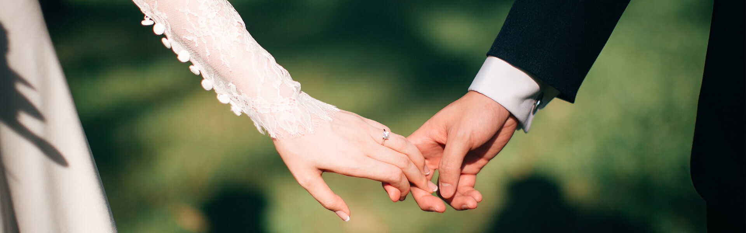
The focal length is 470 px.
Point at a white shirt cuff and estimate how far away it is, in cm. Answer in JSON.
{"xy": [513, 89], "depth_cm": 48.0}
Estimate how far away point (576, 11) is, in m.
0.43
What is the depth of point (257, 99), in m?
0.41
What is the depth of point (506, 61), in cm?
46.8
